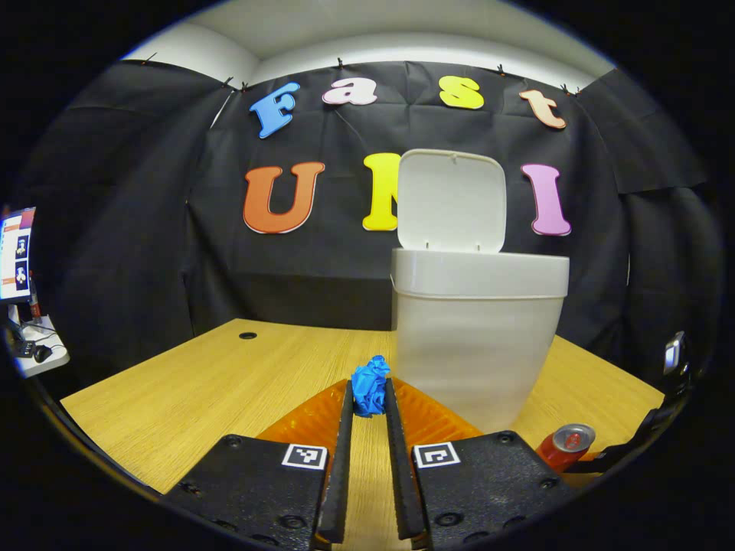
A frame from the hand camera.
(1) Depth reading at the bin near [479, 344]?
Solution: 7.7in
(2) Identify whichever of pixel [455, 208] and pixel [314, 340] lies farther from the camera.
Solution: pixel [314, 340]
(3) How far into the scene is pixel [333, 259], counting from the camera?
Solution: 29.1in
(4) Given pixel [461, 368] and pixel [300, 298], return the one closer to the camera.
Solution: pixel [461, 368]
(5) Using depth, how far is pixel [333, 259] from the bin near [479, 344]?
Solution: 23.4in
(6) How far into the scene is pixel [506, 275], counting from the camera?
Solution: 6.9in
(7) Can you tell how far pixel [480, 357] is from the camera?
Solution: 7.8in
(8) Distance of pixel [455, 208] relative to pixel [506, 275]?
Solution: 8.3in
